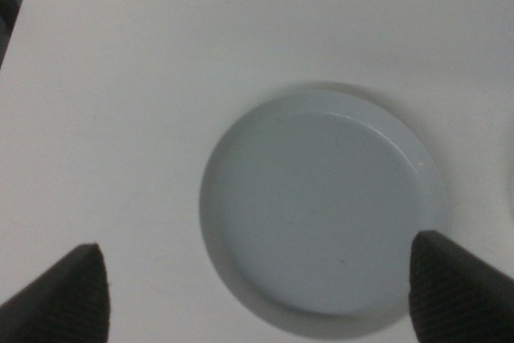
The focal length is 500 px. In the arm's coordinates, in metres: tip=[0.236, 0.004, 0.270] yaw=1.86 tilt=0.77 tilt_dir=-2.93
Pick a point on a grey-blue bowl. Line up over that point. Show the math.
Grey-blue bowl: pixel (319, 205)
Going straight down, the gripper lands at: (238, 321)
Gap right in the image ≈ 0.063 m
Gap up in the image ≈ 0.079 m
Image right, in the arm's axes = (cos(yaw), sin(yaw)) = (cos(1.86), sin(1.86)) = (-0.285, 0.958)
Image up, in the arm's axes = (-sin(yaw), cos(yaw)) = (-0.958, -0.285)
Move = gap right × image right + gap up × image up = 0.063 × (-0.285, 0.958) + 0.079 × (-0.958, -0.285) = (-0.094, 0.038) m
Goal = tip + move = (0.236, 0.004) + (-0.094, 0.038) = (0.142, 0.042) m
Length of the move = √((-0.094)² + 0.038²) = 0.101 m
Lined up before moving (within 0.02 m)? 0.101 ≥ 0.02, so no
